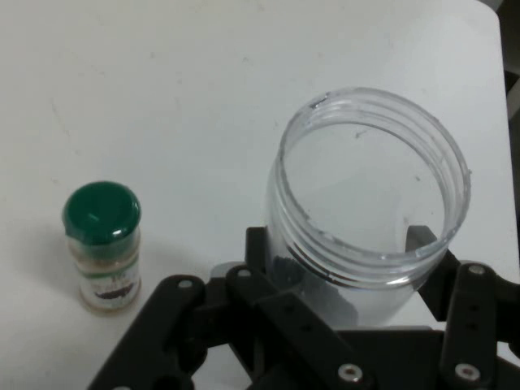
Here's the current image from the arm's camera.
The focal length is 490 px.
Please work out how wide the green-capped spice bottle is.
Somewhere near 36 millimeters.
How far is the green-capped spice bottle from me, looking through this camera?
I'd say 244 millimeters.
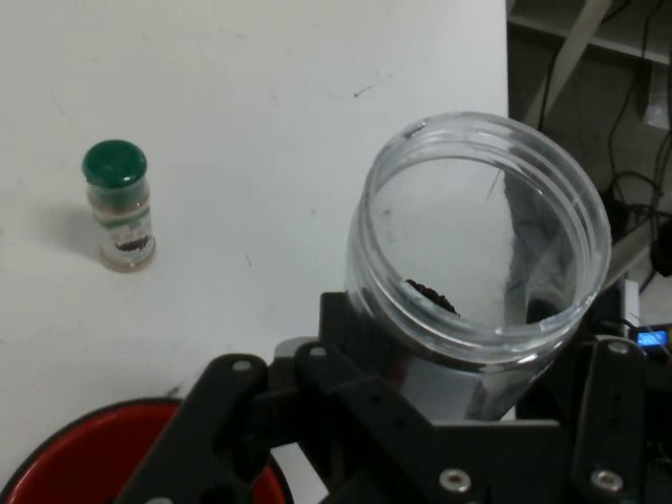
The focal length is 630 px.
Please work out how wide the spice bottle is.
Somewhere near 35 millimeters.
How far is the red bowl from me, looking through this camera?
I'd say 351 millimeters.
